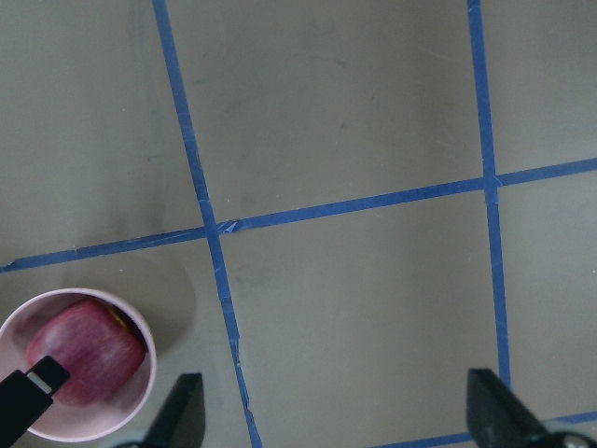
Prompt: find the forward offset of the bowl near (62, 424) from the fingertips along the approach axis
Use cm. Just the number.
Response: 17.6

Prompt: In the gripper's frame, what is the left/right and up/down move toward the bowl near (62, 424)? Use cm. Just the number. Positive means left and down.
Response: (20.7, 12.3)

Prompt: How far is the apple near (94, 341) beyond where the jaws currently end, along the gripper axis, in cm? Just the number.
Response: 16.7

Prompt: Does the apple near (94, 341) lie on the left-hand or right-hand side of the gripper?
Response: left

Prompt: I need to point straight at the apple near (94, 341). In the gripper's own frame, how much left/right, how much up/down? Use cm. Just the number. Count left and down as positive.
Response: (17.2, 4.9)

